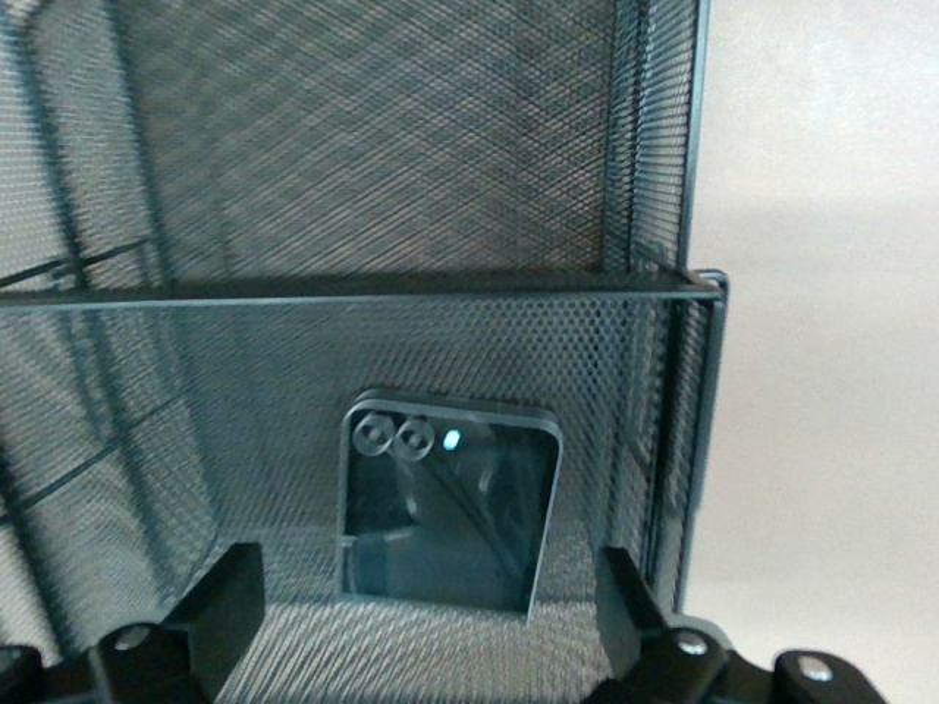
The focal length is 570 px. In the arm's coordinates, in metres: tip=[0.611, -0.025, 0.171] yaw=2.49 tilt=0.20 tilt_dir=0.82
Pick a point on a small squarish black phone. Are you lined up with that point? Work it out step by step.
Small squarish black phone: pixel (448, 506)
Spot straight below the gripper: (442, 503)
Offset right in the picture ≈ 0.002 m
Offset up in the picture ≈ -0.001 m
Picture right, in the arm's axes = (cos(yaw), sin(yaw)) = (cos(2.49), sin(2.49)) = (-0.795, 0.606)
Picture up, in the arm's axes = (-sin(yaw), cos(yaw)) = (-0.606, -0.795)
Move = offset right × picture right + offset up × picture up = 0.002 × (-0.795, 0.606) + (-0.001) × (-0.606, -0.795) = (-0.001, 0.002) m
Goal = tip + move = (0.611, -0.025) + (-0.001, 0.002) = (0.610, -0.023) m
Length of the move = √((-0.001)² + 0.002²) = 0.002 m
Lined up (within 0.02 m)? 0.002 < 0.02, so yes
